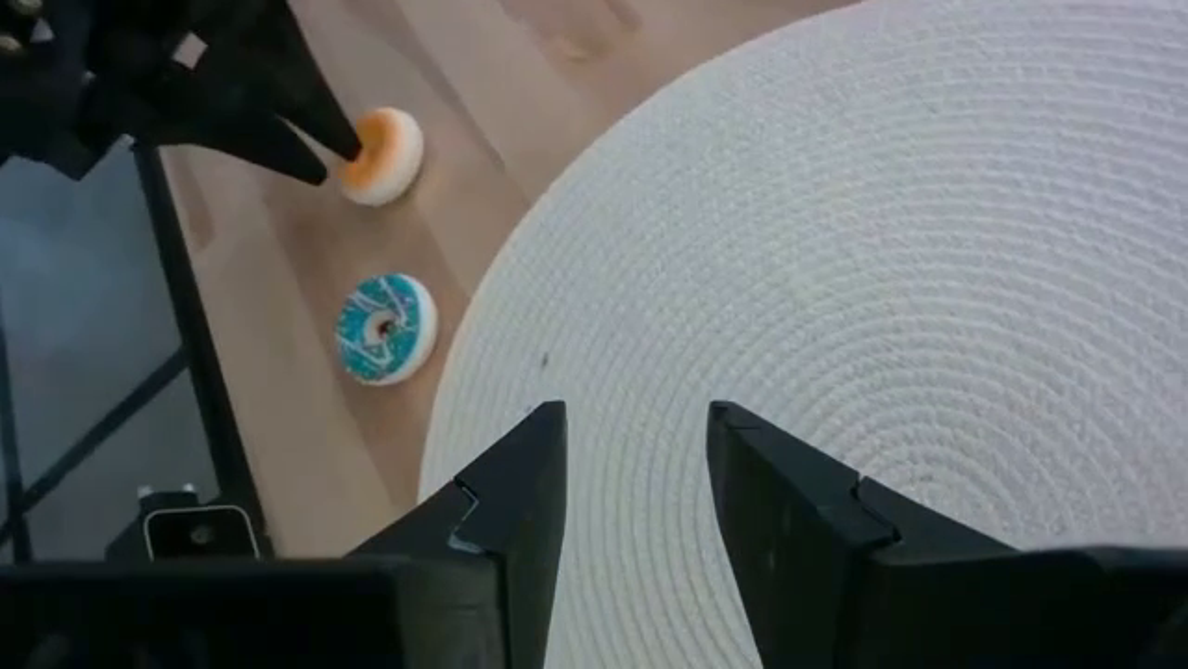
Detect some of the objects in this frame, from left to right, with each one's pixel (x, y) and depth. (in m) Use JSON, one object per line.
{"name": "blue toy donut", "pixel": [387, 327], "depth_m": 0.258}
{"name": "white woven round placemat", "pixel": [942, 248], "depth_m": 0.194}

